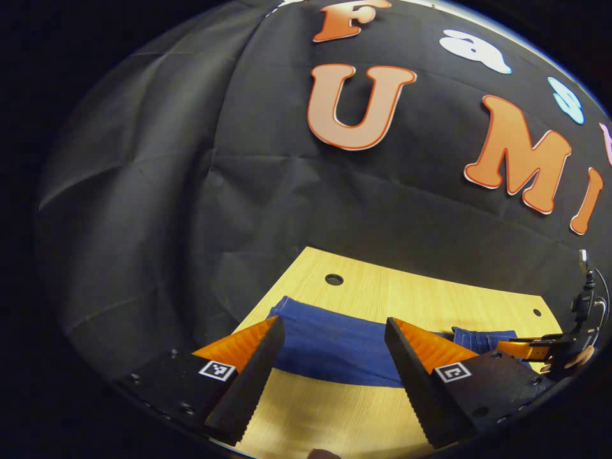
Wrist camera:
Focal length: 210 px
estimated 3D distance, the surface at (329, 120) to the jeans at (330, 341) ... 62.8 centimeters
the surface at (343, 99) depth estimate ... 44.8 centimeters
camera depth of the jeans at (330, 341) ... 37.2 centimeters
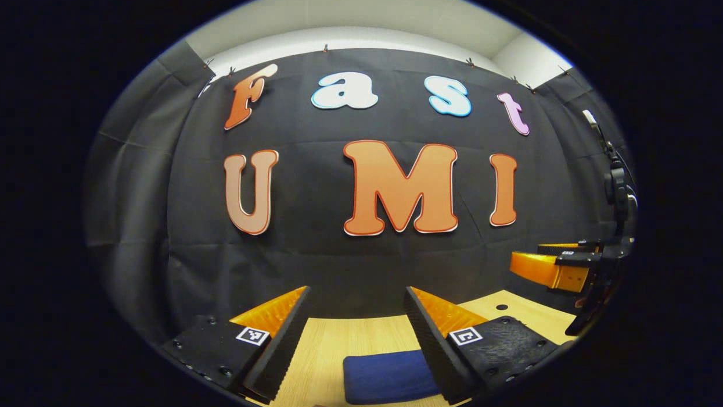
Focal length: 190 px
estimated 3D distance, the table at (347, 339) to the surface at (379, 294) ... 23.0 centimeters
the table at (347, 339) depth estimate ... 47.7 centimeters
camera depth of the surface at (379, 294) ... 60.4 centimeters
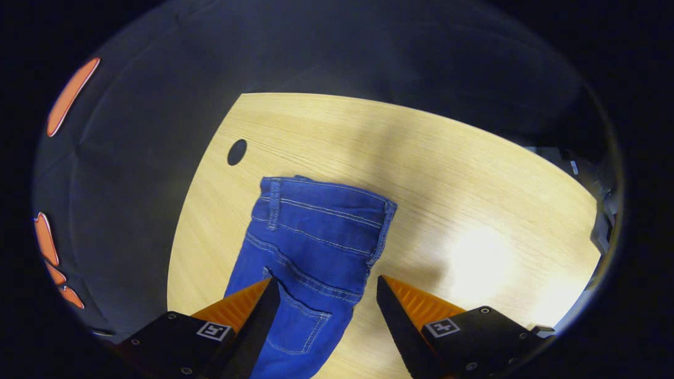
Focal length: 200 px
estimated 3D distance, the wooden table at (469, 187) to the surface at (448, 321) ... 15.0 centimeters
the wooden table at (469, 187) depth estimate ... 16.6 centimeters
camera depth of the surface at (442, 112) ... 68.8 centimeters
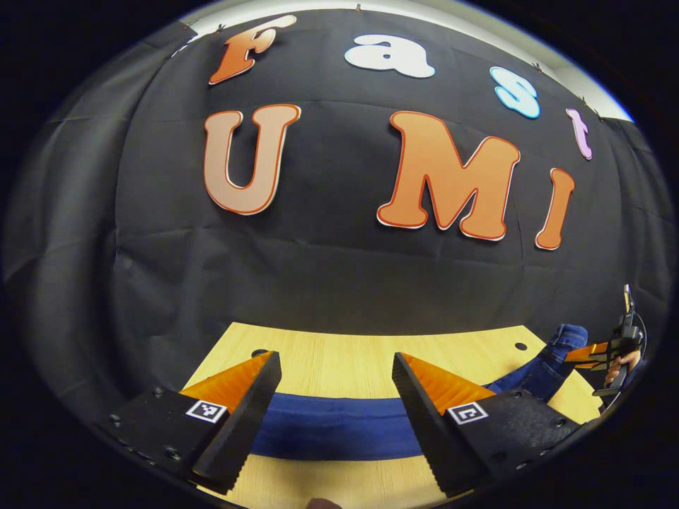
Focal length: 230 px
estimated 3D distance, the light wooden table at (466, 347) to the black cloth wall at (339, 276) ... 54.6 centimeters
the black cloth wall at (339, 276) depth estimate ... 59.7 centimeters
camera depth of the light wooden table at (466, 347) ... 64.8 centimeters
